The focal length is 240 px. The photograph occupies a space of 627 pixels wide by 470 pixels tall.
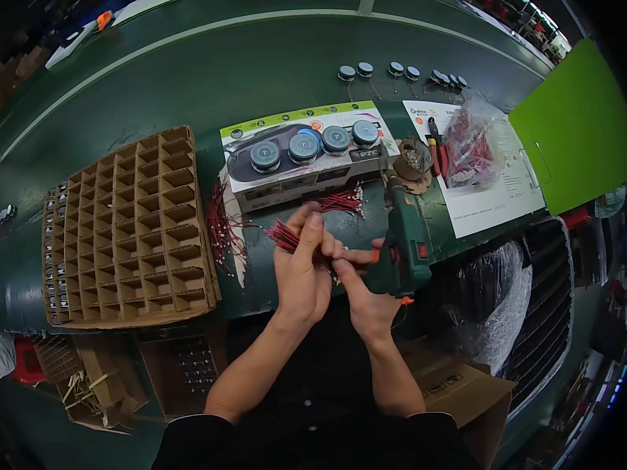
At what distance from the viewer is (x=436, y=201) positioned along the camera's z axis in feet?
1.617

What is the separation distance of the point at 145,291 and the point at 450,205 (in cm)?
63.6

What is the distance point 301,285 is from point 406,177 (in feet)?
1.165

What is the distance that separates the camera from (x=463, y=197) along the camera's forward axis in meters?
0.506

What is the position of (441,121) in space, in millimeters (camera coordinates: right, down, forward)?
(359, -303, 535)

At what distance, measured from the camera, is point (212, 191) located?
1.419ft

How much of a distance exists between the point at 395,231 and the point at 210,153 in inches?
15.86

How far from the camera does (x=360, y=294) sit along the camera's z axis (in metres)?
0.285

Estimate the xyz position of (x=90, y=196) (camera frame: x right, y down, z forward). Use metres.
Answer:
(-0.430, -0.078, 0.311)

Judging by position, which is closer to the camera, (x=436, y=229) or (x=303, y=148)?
(x=303, y=148)

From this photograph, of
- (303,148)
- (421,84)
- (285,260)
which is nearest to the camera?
(285,260)

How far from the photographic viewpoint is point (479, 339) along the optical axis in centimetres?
63.5

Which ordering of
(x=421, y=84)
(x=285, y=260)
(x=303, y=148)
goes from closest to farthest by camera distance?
1. (x=285, y=260)
2. (x=303, y=148)
3. (x=421, y=84)

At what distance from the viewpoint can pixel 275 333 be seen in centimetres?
28.0

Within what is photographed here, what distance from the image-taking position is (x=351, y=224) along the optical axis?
46.1 centimetres

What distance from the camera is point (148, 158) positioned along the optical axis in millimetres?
349

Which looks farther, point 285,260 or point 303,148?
point 303,148

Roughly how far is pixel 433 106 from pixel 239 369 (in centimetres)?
75.9

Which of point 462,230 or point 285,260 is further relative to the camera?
point 462,230

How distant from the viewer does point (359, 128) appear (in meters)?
0.354

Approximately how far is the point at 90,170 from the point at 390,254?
1.862 feet

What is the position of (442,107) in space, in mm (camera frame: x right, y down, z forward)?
(394, -370, 561)

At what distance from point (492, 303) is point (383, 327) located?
0.698 metres
